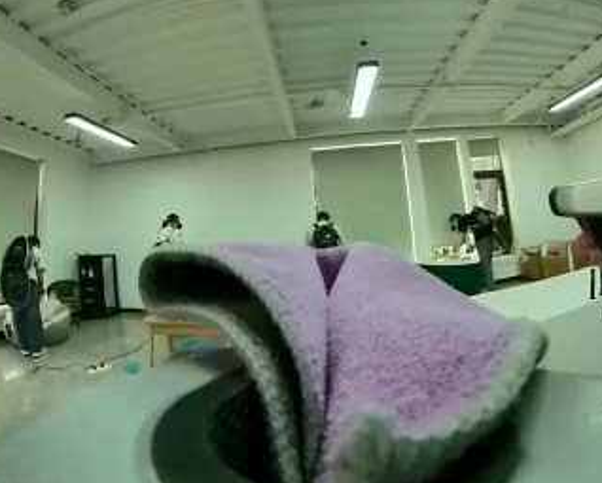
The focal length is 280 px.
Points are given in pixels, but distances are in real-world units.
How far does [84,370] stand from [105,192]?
3.299 meters

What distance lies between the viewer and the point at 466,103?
3.652m

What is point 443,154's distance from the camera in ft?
14.503

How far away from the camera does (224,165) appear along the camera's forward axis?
4.500m

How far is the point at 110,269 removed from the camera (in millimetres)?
4520

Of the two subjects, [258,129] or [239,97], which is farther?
[258,129]

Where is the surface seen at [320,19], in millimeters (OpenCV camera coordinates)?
(146, -1803, 1905)

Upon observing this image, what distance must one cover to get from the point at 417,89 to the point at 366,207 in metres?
1.983

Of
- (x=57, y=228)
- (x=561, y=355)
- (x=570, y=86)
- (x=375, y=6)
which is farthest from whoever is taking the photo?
(x=57, y=228)

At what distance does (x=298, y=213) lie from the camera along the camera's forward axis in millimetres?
4525

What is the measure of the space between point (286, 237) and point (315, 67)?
8.579 ft

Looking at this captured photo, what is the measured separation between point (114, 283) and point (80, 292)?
59.7 centimetres

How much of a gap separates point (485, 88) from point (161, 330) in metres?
4.906

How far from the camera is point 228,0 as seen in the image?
1.623 metres

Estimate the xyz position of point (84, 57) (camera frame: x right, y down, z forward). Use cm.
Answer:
(-206.1, -160.9, 196.2)

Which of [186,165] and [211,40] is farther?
[186,165]

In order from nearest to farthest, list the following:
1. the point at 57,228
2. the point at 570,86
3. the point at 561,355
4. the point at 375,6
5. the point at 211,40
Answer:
the point at 561,355
the point at 375,6
the point at 211,40
the point at 570,86
the point at 57,228

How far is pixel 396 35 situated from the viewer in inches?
82.95

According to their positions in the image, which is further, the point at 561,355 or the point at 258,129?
the point at 258,129

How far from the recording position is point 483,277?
3.710 metres

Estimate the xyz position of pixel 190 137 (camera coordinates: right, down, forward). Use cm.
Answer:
(-183.7, -165.9, 431.7)

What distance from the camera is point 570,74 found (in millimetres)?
2351

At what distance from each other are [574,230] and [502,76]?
330.2 cm
